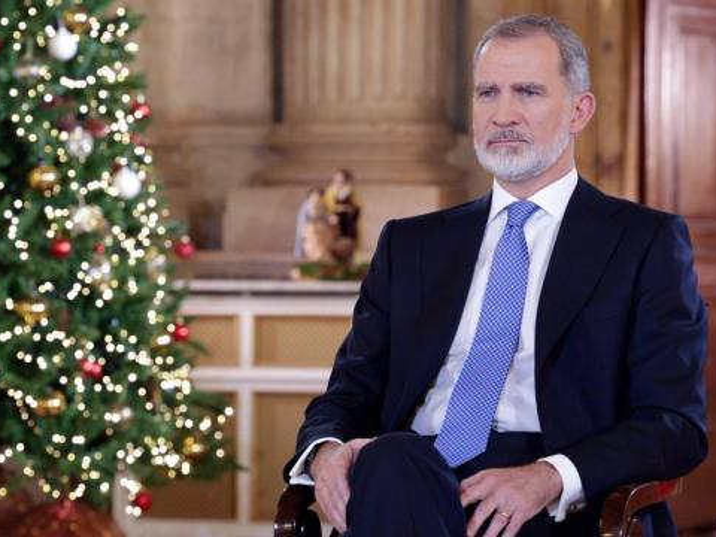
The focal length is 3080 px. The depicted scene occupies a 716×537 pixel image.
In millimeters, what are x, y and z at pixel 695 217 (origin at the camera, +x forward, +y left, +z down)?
(11923, -1306, -199)

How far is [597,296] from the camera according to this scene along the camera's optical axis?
16.2 ft

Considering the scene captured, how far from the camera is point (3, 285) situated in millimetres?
9302

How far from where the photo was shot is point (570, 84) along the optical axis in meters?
5.02

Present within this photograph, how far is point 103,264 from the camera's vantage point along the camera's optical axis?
972cm

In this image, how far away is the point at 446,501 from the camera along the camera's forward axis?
14.2 ft

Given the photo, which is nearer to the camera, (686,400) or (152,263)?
(686,400)

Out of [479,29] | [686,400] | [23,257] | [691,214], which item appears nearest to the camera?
[686,400]

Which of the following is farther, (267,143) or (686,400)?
(267,143)

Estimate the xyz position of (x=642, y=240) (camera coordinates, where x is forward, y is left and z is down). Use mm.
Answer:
(5006, -461, -45)

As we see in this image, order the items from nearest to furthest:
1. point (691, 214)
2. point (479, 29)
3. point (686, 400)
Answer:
point (686, 400), point (691, 214), point (479, 29)

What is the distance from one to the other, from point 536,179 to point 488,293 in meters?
0.22

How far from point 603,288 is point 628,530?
47 centimetres

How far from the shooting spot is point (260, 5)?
15.8m

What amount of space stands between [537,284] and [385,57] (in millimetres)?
10166

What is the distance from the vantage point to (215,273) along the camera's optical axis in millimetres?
14604

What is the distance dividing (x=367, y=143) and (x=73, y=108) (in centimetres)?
564

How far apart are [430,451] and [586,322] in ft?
2.22

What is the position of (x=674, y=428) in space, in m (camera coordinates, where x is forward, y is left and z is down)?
(4.76, -0.49, 0.25)

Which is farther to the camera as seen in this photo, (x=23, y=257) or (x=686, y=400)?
(x=23, y=257)

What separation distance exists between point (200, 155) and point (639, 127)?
14.9 feet

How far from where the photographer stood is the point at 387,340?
527 centimetres

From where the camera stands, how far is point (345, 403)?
17.0 feet
